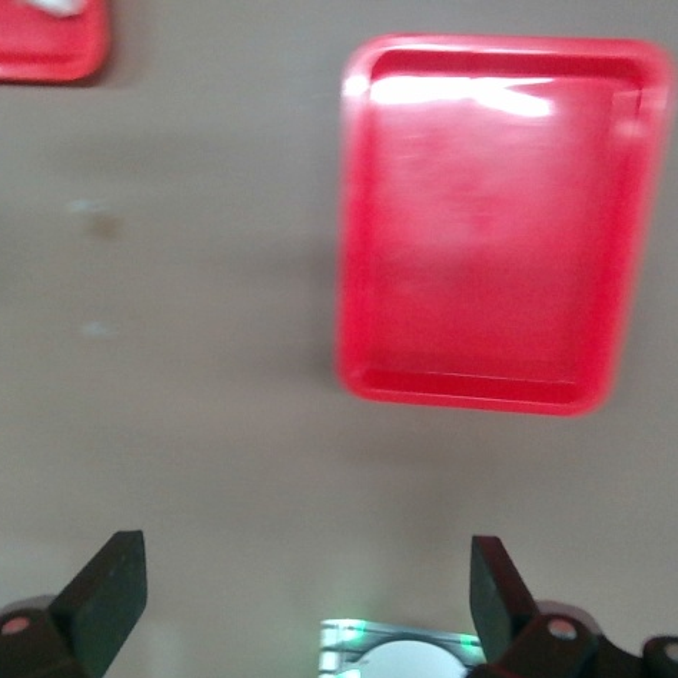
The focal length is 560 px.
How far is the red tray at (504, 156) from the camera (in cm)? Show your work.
Actual span ≈ 33.1 cm
Edge pixels: (500, 409), (509, 38)
Span in pixels = √((509 - 500)² + (409 - 38)²) = 371 px
Depth = focal length · actual span / span in pixels = 560 · 33.1 / 371 = 50.0 cm
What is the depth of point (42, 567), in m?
0.722
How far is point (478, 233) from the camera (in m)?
0.523
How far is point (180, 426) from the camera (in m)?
0.630
